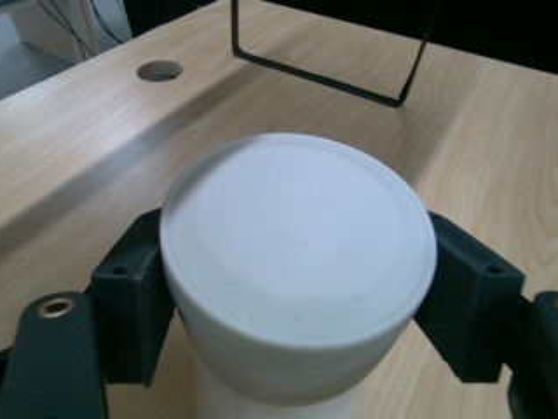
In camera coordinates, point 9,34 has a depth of 1.936 metres.
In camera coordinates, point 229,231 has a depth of 0.082 metres.
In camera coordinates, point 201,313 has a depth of 0.069 metres.
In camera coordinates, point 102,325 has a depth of 0.071 metres.
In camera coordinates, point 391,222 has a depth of 0.087 metres.
